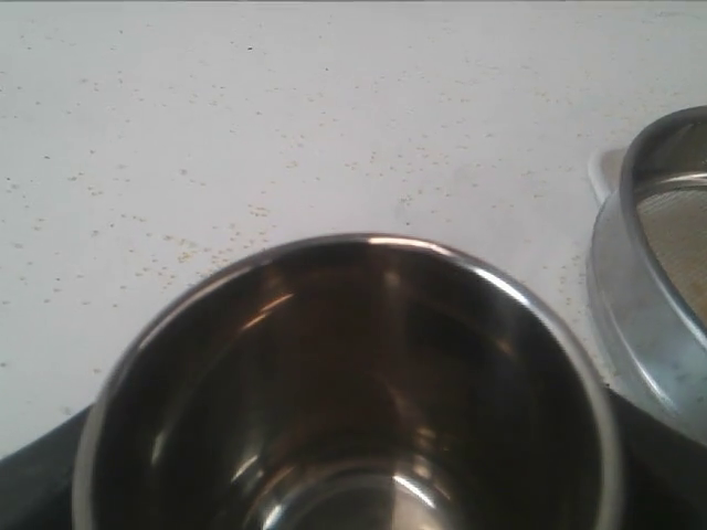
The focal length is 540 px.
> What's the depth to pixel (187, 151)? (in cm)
Approximately 31 cm
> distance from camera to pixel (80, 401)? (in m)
Approximately 0.21 m
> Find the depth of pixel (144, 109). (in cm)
Approximately 34 cm
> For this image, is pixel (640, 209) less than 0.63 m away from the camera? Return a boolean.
True
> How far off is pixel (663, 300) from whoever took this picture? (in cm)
Approximately 18 cm
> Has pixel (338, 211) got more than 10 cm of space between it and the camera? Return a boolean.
True
